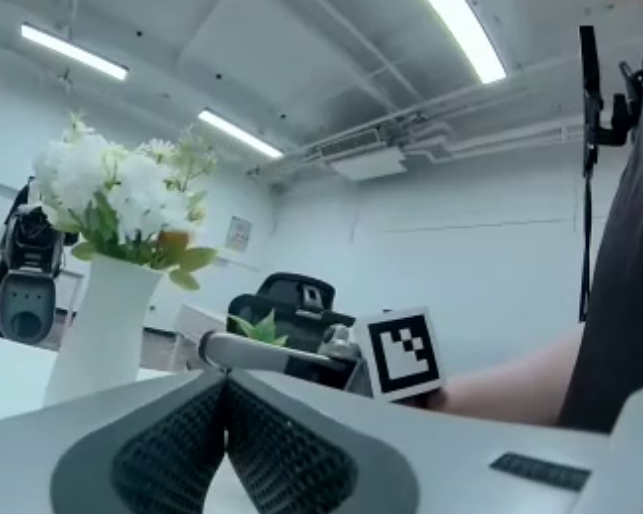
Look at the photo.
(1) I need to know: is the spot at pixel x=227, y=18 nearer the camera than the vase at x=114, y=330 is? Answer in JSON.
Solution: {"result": false}
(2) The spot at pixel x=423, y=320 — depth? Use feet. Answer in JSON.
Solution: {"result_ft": 0.8}
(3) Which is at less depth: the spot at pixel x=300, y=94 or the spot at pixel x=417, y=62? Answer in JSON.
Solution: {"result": "spot at pixel x=417, y=62"}
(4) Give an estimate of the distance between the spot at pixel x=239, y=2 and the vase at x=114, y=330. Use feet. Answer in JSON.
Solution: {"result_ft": 10.9}
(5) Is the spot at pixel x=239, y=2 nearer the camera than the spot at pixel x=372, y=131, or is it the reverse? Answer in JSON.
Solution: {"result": "spot at pixel x=239, y=2"}
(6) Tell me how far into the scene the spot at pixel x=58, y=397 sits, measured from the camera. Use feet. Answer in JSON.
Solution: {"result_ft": 0.7}
